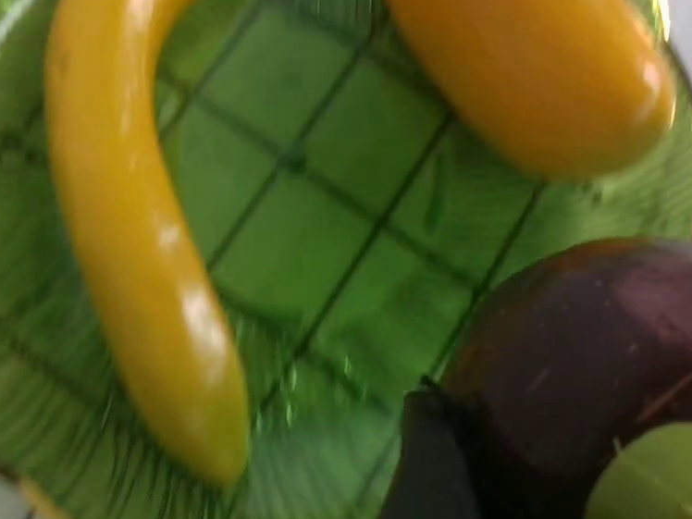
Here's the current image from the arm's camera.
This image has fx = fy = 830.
range the plate at (301, 226) to the spot at (127, 434) = 7.9 centimetres.
estimated depth of the spot at (501, 195) = 26.1 centimetres.
sensor-to-yellow banana at (133, 199) distance = 22.5 centimetres.
true distance the yellow banana at (133, 199) to the dark-purple mangosteen at (651, 346) = 16.0 centimetres.
more distant: the dark-purple mangosteen at (651, 346) or the plate at (301, 226) = The plate.
distance the spot at (322, 503) to the spot at (48, 190) = 12.2 centimetres.
estimated 3D distance, the spot at (363, 492) to the spot at (595, 374) = 14.1 centimetres.
measured depth of the spot at (322, 503) = 22.7 centimetres.
